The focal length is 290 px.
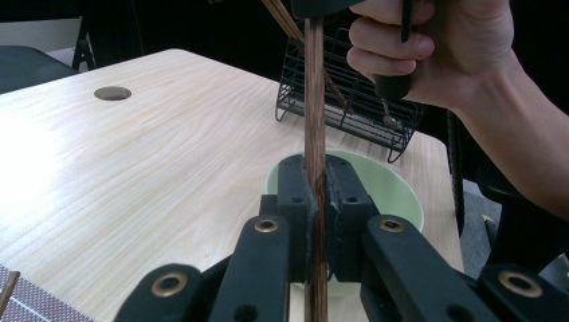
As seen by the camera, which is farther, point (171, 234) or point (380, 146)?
point (380, 146)

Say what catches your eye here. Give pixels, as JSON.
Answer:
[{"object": "stick", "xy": [313, 101]}]

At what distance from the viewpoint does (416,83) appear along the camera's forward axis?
206 mm

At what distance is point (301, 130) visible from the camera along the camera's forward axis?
46.7cm

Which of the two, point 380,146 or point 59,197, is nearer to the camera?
point 59,197

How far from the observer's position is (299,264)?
76 mm

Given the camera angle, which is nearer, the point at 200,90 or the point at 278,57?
the point at 200,90

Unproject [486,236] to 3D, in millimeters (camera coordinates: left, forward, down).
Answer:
(-947, 1359, 358)

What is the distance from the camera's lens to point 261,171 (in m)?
0.363

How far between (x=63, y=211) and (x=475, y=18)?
34.8 cm

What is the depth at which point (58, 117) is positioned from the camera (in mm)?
367

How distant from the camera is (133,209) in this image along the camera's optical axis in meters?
0.278

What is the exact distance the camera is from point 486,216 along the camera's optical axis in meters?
1.491

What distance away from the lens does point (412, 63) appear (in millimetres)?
184

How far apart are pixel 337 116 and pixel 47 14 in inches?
33.84

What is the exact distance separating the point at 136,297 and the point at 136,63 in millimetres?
587

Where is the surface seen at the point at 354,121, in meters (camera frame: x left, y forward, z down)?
(-0.120, 0.502, -0.068)

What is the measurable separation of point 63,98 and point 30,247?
0.257 metres
